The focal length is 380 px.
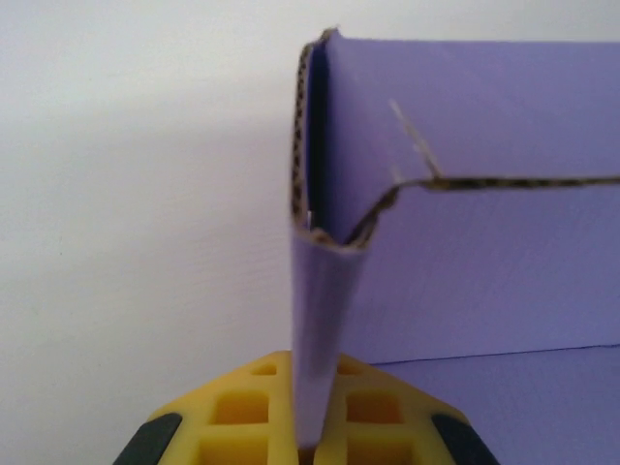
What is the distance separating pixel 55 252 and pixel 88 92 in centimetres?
10.3

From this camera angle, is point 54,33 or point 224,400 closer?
point 224,400

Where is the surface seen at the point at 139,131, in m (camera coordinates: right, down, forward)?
(-0.098, -0.059, 0.222)

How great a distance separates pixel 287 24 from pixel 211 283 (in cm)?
19.3

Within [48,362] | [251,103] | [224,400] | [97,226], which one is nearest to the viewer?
[224,400]

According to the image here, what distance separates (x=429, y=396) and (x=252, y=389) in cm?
3.3

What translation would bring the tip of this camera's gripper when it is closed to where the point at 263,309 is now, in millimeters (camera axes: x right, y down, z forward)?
(-23, 3, 95)

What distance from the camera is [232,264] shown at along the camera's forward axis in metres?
0.195

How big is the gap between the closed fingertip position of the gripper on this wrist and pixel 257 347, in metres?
0.093

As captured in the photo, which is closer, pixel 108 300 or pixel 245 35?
pixel 108 300

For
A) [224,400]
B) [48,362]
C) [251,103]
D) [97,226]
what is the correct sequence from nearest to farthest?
[224,400]
[48,362]
[97,226]
[251,103]

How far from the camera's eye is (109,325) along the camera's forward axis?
0.178 meters

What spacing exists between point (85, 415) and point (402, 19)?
31.6 centimetres

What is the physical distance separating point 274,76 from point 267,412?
225mm

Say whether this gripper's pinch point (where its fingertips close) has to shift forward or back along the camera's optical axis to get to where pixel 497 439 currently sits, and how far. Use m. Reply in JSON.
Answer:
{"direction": "forward", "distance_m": 0.054}

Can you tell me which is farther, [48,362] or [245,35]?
[245,35]

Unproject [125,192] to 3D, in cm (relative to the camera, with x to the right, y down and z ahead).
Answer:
(-9.9, -2.2, 20.5)

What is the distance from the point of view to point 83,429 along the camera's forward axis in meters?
0.160

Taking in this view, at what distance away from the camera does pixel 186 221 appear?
20.2cm

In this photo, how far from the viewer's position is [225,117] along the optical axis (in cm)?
23.1

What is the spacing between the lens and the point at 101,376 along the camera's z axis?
0.169 m

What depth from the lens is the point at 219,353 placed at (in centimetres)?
17.8

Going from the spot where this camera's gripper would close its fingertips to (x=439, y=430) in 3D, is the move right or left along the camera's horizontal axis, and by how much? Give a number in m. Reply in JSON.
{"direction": "right", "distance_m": 0.019}

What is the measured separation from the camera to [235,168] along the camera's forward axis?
8.59 inches

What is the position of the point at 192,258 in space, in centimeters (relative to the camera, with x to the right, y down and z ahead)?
(-5.9, 1.3, 19.5)

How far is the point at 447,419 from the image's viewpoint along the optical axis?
6.2 centimetres

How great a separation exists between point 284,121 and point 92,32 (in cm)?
14.3
